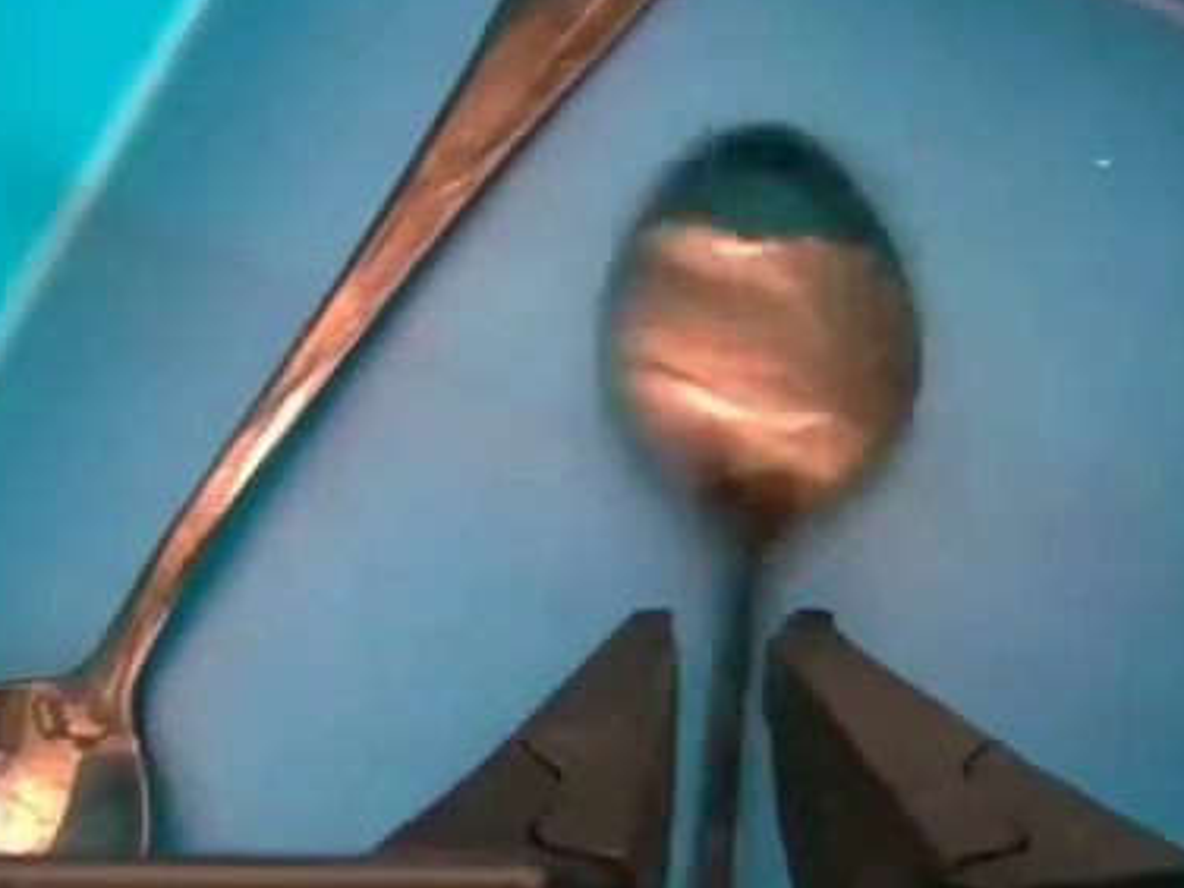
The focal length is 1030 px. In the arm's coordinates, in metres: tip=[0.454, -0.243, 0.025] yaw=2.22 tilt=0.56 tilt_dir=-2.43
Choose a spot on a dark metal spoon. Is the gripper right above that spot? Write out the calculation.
Dark metal spoon: pixel (757, 319)
Spot straight below the gripper: (715, 659)
Gap right in the image ≈ 0.006 m
Gap up in the image ≈ 0.039 m
Image right, in the arm's axes = (cos(yaw), sin(yaw)) = (cos(2.22), sin(2.22)) = (-0.605, 0.797)
Image up, in the arm's axes = (-sin(yaw), cos(yaw)) = (-0.797, -0.605)
Move = gap right · image right + gap up · image up = 0.006 · (-0.605, 0.797) + 0.039 · (-0.797, -0.605) = (-0.035, -0.019) m
Goal = tip + move = (0.454, -0.243) + (-0.035, -0.019) = (0.419, -0.262) m
Distance to move = √((-0.035)² + (-0.019)²) = 0.040 m
Lined up (within 0.02 m)? 0.040 ≥ 0.02, so no
